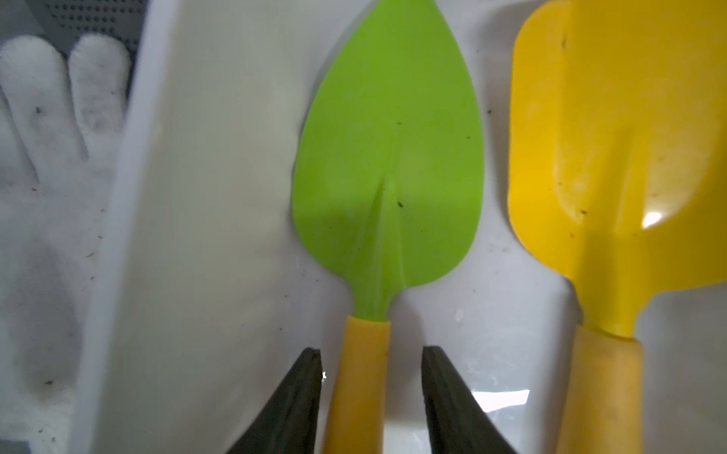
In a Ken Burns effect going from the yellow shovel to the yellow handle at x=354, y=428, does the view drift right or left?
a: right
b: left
b

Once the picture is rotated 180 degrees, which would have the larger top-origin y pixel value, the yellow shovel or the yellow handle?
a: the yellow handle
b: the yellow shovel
b

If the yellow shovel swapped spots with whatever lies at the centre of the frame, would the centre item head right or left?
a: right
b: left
a

